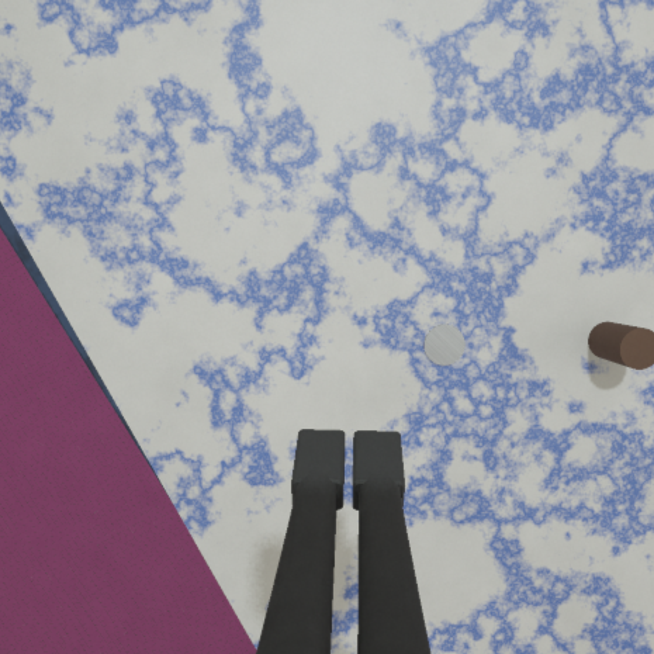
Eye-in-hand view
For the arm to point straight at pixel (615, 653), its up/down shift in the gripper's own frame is two hundred seventy-two millimetres down.
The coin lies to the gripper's right.
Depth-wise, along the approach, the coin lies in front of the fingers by one hundred eighty-five millimetres.
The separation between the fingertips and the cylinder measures two hundred twenty-two millimetres.
